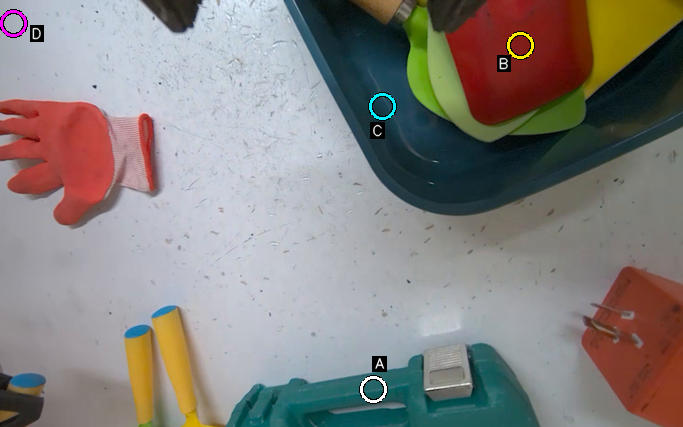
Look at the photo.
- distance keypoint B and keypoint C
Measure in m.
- 0.086 m
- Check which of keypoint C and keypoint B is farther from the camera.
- Keypoint C
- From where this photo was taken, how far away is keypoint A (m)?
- 0.251 m
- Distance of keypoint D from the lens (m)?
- 0.291 m
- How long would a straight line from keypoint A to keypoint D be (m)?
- 0.494 m
